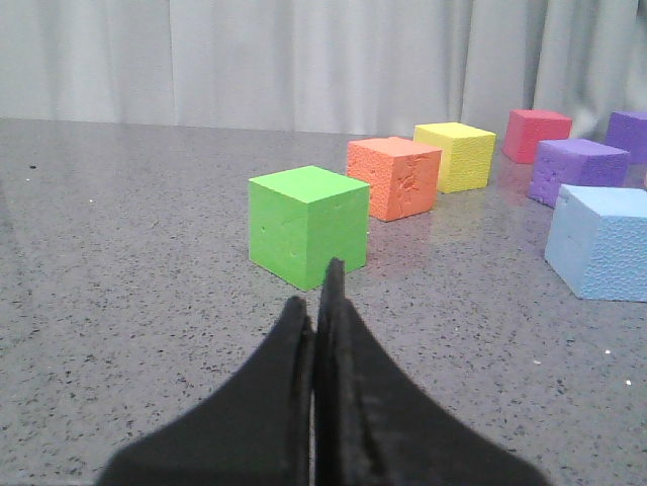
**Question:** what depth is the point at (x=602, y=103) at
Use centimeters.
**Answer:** 76.7 centimeters

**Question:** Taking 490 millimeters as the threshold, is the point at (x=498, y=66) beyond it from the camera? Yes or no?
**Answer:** yes

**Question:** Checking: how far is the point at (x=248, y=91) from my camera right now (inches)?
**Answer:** 29.8 inches

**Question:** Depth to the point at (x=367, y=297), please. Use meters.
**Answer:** 0.318 meters

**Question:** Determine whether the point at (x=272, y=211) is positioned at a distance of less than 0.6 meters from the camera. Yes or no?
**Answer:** yes

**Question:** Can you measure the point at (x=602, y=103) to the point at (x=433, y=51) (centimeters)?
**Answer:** 27.6 centimeters

